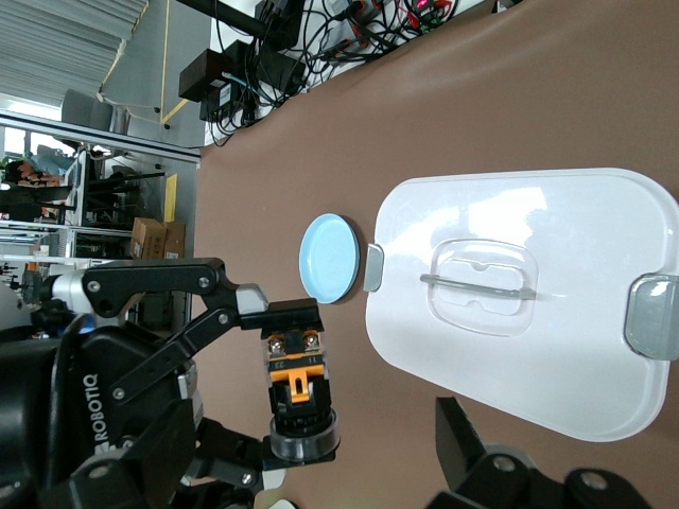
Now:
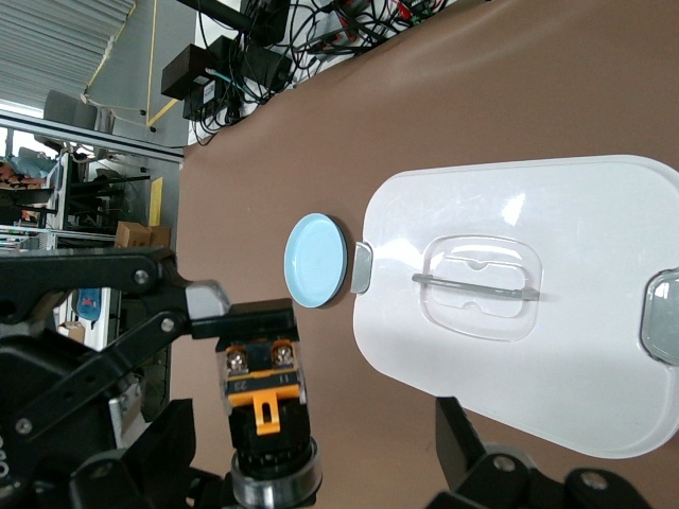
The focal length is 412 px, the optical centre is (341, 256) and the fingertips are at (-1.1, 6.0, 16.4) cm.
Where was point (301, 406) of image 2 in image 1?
[325, 381]
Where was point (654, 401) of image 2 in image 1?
[635, 390]
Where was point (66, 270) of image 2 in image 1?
[148, 278]
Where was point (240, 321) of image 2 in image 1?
[278, 316]
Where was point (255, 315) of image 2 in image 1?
[289, 311]
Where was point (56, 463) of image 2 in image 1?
[139, 423]
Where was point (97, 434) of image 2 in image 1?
[168, 401]
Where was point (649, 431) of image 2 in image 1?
[631, 416]
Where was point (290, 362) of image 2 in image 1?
[316, 347]
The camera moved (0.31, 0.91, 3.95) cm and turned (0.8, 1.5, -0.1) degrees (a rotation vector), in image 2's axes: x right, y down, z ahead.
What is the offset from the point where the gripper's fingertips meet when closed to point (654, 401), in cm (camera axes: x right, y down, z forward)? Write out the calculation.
Match in image 1: (635, 390)
Lens distortion: small
Corrected for the turn = (635, 390) rotated by (-0.8, -1.5, 0.1) degrees = (620, 394)
Disparity in x = 620 − 654 = -34 px
Pixels from centre = 620 − 341 = 279 px
Depth = (focal length × move right − pixels from centre × move ahead) / disparity = (412 × 0.31 − 279 × 3.95) / (-34) = (127.72 − 1102.05) / (-34) = -974.33 / (-34) = 28.7 cm
Right of the camera ≈ 22.0 cm
Down from the camera ≈ 10.2 cm
Offset = (right, down, depth) − fingertips = (22.0, 10.2, 28.7) − (-1.1, 6.0, 16.4) = (23.1, 4.2, 12.3) cm
If I closed now, would that point be between the fingertips? no
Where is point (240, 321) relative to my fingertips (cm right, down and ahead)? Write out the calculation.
Match in image 1: (278, 316)
Lens distortion: small
Corrected for the turn = (278, 316) rotated by (-0.8, -1.5, 0.1) degrees = (267, 322)
Disparity in x = 267 − 240 = 27 px
Pixels from centre = 267 − 341 = -74 px
Depth = (focal length × move right − pixels from centre × move ahead) / disparity = (412 × 0.31 − (-74) × 3.95) / 27 = (127.72 − (-292.3)) / 27 = 420.02 / 27 = 15.6 cm
Right of the camera = (x − centre x) × depth / focal length = (240 − 341) × 15.6 / 412 = -3.8 cm
Down from the camera = (y − centre y) × depth / focal length = (321 − 256) × 15.6 / 412 = 2.5 cm
Offset = (right, down, depth) − fingertips = (-3.8, 2.5, 15.6) − (-1.1, 6.0, 16.4) = (-2.7, -3.5, -0.8) cm
If I closed now, would that point be between the fingertips? no
